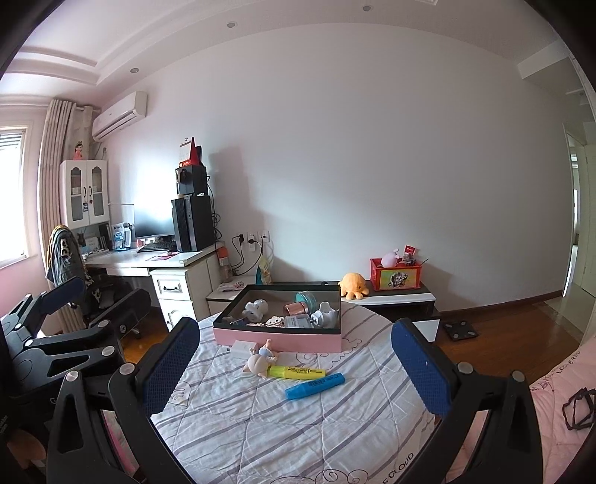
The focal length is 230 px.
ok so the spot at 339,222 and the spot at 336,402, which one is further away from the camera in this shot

spot at 339,222

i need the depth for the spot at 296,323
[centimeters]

50

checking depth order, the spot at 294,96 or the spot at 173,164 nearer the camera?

spot at 294,96

